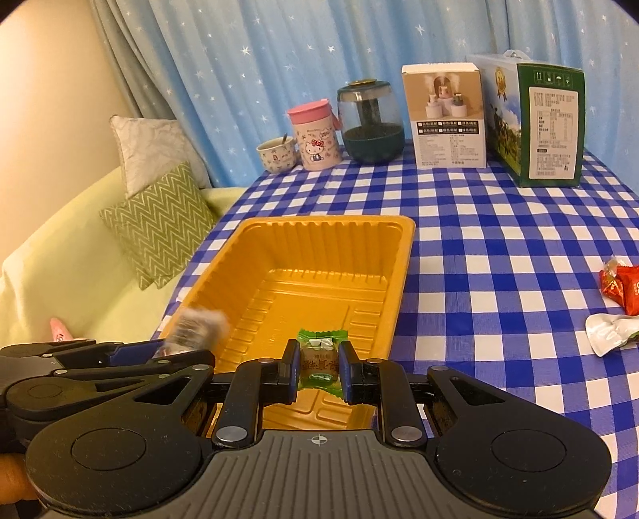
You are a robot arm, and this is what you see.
Operator: distance camera the small green-wrapped candy at (321, 361)
Report lengths in millimeters.
Robot: Its depth is about 131mm.
Operator: distance camera the point at (197, 246)
Report lengths in millimeters.
Robot: Its depth is about 1149mm.
Operator: distance camera the point at (423, 198)
Report lengths in millimeters.
Robot: Its depth is about 431mm.
Operator: distance camera the point at (306, 42)
Report lengths in millimeters.
Robot: Its depth is about 674mm.
Operator: distance camera the point at (79, 141)
Report lengths in millimeters.
Robot: Its depth is about 960mm.
Operator: distance camera the point at (120, 82)
Report lengths in millimeters.
Robot: Its depth is about 1015mm.
Operator: The point at (74, 276) is how far from the camera? Report lengths in millimeters.
Robot: Approximately 912mm.
Operator: Depth of the point at (286, 280) from the viewer? Report lengths in millimeters.
Robot: I'd estimate 375mm.
